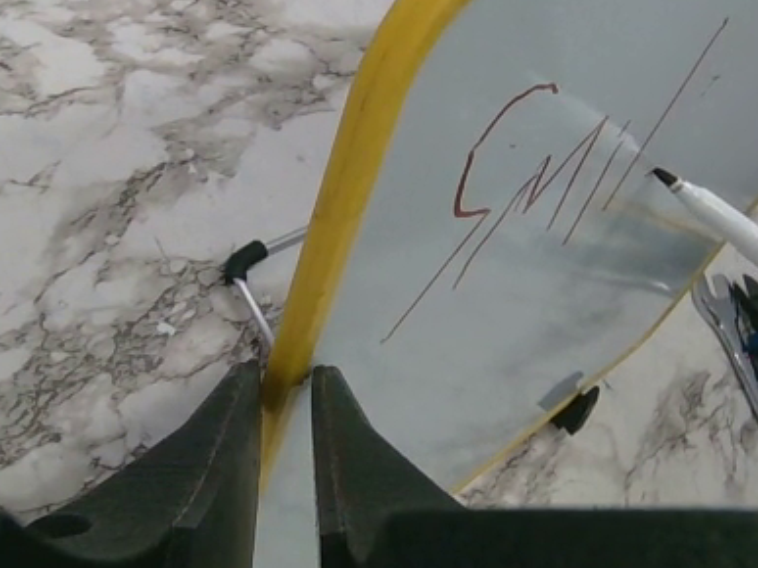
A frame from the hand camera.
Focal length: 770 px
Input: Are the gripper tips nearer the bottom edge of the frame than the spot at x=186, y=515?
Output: No.
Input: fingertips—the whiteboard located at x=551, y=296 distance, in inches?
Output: 4 inches.
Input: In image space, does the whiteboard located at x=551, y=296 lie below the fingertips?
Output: No.
